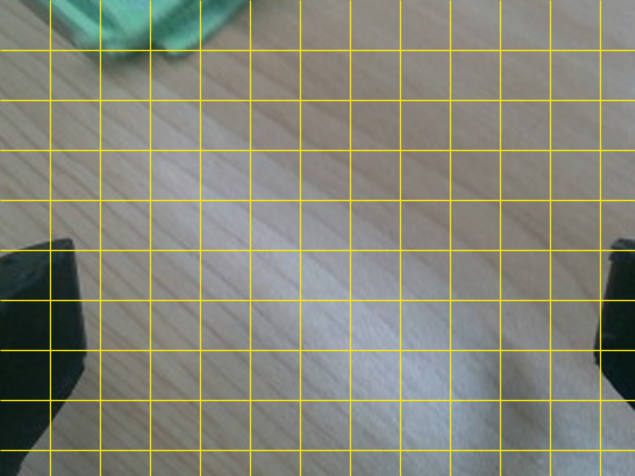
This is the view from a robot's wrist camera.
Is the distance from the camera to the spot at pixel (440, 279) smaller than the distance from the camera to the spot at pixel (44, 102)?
yes
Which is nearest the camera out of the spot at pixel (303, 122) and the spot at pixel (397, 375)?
the spot at pixel (397, 375)
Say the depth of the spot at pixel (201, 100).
0.153m
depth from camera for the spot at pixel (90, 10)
0.160m
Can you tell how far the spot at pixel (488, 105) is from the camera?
0.153m
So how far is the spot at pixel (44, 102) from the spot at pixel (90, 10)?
0.034m
